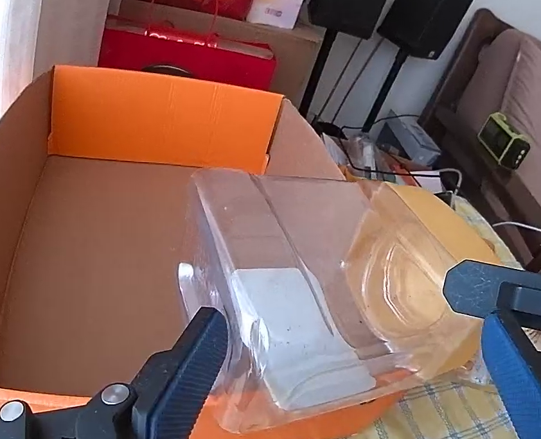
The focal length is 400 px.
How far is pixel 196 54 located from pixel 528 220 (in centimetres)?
66.4

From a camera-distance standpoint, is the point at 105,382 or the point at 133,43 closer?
the point at 105,382

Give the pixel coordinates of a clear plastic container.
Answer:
[286,284]

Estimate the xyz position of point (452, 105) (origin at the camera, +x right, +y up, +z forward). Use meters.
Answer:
(0.558, 0.362, 1.111)

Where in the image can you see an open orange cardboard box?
[113,206]

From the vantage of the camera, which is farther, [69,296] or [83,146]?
[83,146]

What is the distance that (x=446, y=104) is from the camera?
3.650ft

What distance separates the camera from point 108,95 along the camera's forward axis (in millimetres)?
337

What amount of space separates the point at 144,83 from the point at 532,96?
1.016 m

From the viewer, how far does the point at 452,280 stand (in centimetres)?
12.6

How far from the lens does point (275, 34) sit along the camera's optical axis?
65.4 centimetres

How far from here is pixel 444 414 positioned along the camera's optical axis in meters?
0.256

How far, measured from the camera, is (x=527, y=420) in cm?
6.3

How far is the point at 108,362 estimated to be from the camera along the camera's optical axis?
0.748 ft

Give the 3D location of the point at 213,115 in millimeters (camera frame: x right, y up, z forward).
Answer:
(-58, 101, 379)

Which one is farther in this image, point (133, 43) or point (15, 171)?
point (133, 43)

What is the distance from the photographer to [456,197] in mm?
553

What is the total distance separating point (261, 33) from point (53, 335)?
0.592 metres

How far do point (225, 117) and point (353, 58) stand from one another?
0.797 meters
